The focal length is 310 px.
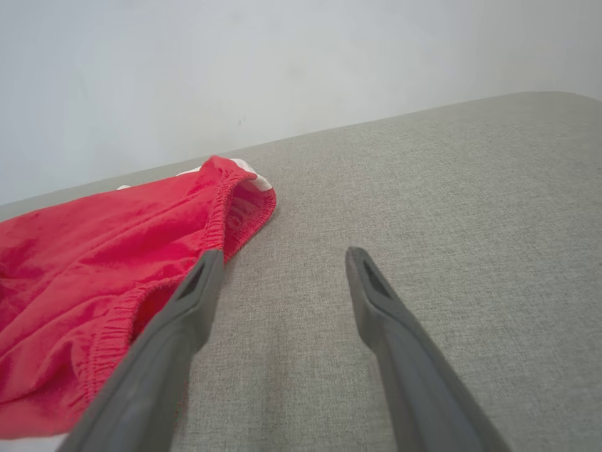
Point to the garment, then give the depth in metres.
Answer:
(69, 283), 0.194 metres

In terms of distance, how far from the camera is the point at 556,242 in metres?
0.182

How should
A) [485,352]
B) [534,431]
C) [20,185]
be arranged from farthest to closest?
[20,185]
[485,352]
[534,431]

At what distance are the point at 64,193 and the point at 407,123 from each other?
47.8 cm

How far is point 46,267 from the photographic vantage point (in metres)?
0.239

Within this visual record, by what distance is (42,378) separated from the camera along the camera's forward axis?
157 mm

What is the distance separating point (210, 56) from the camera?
538 millimetres

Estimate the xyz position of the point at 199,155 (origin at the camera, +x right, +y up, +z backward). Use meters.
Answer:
(-0.205, 0.142, -0.631)

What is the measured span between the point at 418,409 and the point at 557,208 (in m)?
0.213

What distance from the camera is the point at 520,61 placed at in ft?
1.742

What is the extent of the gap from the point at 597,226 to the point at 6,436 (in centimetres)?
36.1

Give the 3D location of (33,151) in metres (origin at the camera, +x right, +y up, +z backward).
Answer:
(-0.555, 0.155, -0.628)

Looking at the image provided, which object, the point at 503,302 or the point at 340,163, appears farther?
the point at 340,163

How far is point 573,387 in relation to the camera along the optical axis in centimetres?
12.4

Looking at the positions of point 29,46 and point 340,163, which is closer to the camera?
point 340,163

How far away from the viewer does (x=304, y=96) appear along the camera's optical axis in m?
0.571

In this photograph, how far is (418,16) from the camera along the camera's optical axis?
50.4 cm

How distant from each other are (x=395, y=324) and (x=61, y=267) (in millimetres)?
268
